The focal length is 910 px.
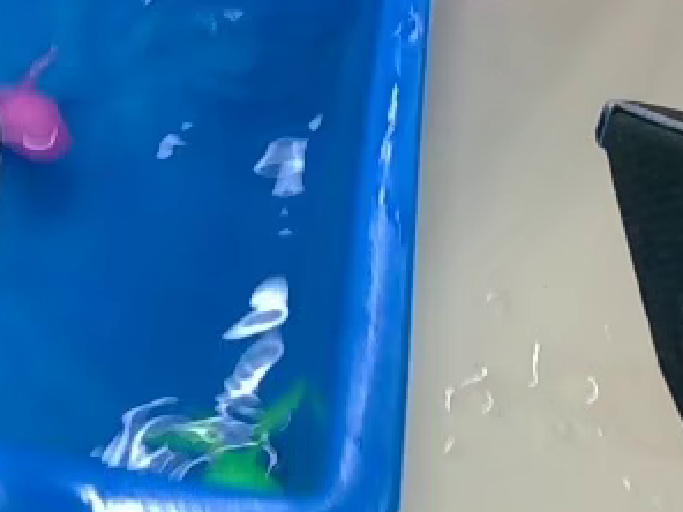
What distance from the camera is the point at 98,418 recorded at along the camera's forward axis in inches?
7.51

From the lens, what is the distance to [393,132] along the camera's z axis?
0.559 ft

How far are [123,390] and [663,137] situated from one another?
0.452 ft

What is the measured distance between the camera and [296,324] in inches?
8.31

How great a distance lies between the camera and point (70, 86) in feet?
0.780

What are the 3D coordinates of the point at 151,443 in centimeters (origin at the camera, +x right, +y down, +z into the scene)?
(-4.0, 3.9, 18.8)

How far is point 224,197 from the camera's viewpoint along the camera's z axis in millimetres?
227

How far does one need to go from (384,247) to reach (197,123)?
0.330 feet

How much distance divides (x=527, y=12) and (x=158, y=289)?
167 mm

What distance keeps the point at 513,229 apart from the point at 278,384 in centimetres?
7.9

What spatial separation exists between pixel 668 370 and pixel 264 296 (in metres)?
0.132

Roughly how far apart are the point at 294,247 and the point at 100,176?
0.052 metres

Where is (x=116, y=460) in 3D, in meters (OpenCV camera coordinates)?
(-0.046, 0.042, 0.185)

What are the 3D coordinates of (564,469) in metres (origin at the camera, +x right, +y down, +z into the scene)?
(0.047, 0.046, 0.206)

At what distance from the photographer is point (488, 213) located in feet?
0.799

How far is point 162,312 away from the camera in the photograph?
20.7 cm

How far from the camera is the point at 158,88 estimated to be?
24.1 centimetres

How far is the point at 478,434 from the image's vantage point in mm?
207
